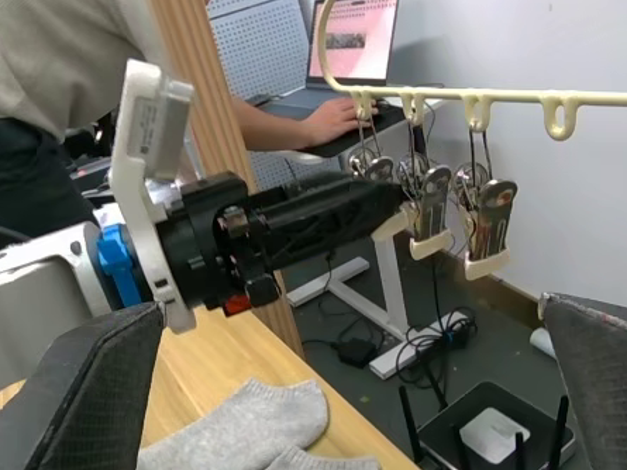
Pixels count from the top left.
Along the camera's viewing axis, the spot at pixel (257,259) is 24.3 cm out.
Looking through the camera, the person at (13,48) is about 80.2 cm away.
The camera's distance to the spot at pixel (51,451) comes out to 6.1 cm.
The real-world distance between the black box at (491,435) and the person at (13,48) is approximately 105.9 cm.
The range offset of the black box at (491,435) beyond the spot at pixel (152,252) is 81.8 cm.
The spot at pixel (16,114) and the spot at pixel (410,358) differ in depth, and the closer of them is the spot at pixel (16,114).
